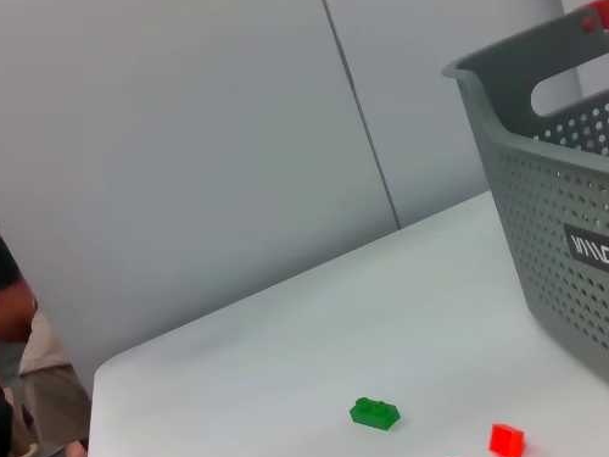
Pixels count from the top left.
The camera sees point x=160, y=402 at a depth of 65 cm.
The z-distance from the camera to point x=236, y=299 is 83 cm.
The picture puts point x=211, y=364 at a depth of 68 cm.
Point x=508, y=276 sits 63 cm from the camera.
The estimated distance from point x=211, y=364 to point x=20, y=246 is 25 cm.
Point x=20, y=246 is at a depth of 77 cm.
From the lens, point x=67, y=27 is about 73 cm away.
